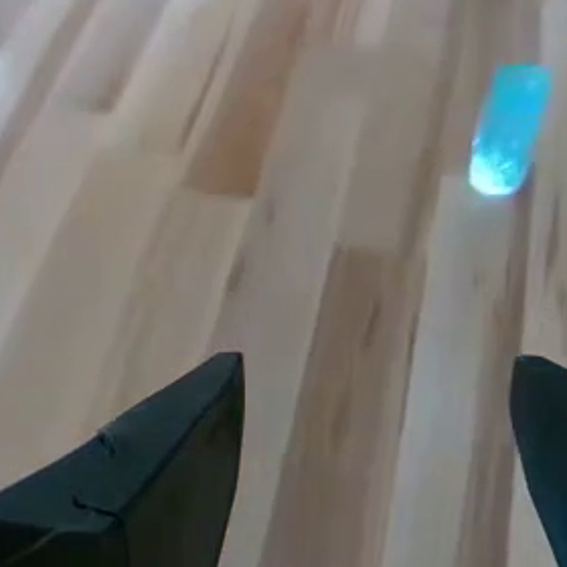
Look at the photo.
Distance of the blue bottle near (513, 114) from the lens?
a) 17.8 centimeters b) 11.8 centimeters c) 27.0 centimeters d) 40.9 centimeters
c)

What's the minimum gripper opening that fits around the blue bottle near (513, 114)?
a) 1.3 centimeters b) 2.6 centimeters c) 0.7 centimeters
b)

